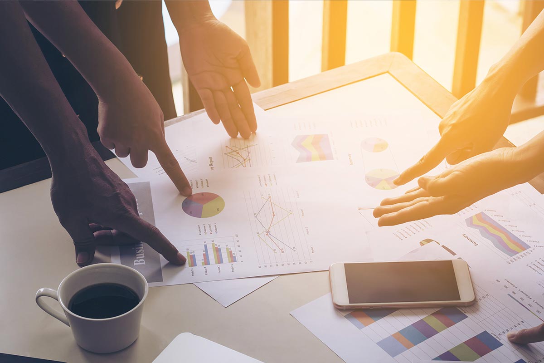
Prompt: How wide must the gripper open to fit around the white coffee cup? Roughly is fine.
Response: 3 in

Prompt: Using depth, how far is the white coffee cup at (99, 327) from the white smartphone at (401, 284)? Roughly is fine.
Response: 12 in

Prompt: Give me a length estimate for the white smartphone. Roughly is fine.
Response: 6 in

